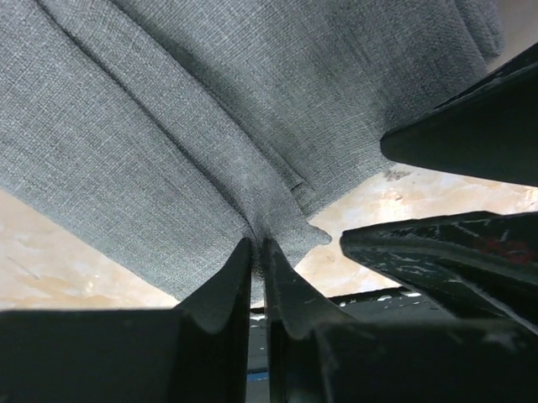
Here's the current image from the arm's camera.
1. if the hand moves 10 mm straight ahead, does it still fall short of the grey-green cloth located at [176, 121]
Yes or no?
yes
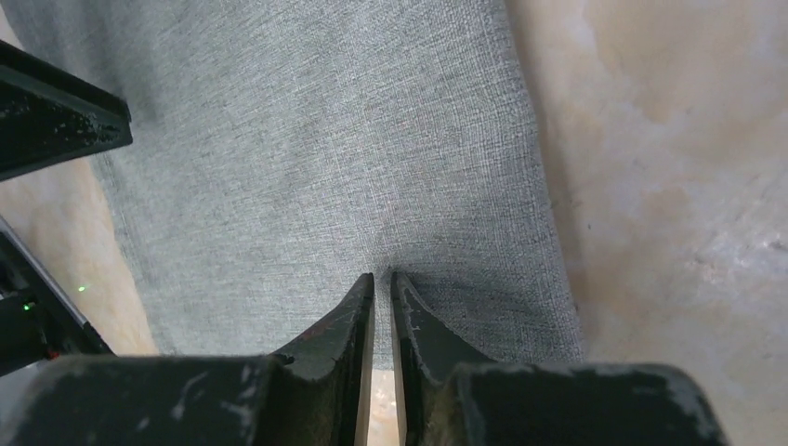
2. if the hand moves 60 mm straight ahead, does it still fall short of the grey-green cloth located at [329, 162]
Yes or no?
no
